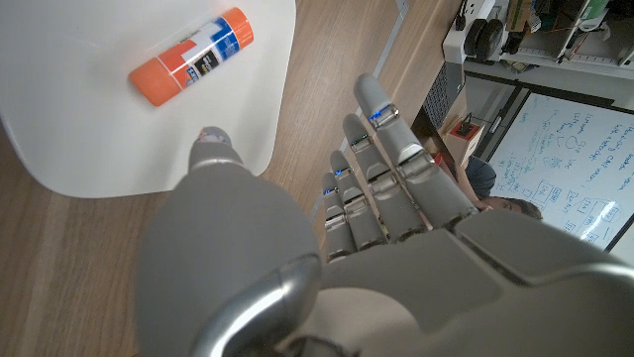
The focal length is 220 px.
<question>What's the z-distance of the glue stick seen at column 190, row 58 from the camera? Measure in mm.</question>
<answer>174 mm</answer>
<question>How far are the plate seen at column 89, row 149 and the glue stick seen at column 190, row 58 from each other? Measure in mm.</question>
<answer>103 mm</answer>
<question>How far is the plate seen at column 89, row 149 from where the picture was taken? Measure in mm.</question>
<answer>172 mm</answer>
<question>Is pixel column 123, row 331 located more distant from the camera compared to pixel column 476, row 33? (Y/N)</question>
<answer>N</answer>
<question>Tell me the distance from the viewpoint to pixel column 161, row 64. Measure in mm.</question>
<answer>167 mm</answer>
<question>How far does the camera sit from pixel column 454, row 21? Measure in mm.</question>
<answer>523 mm</answer>
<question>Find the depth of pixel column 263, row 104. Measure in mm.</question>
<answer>261 mm</answer>
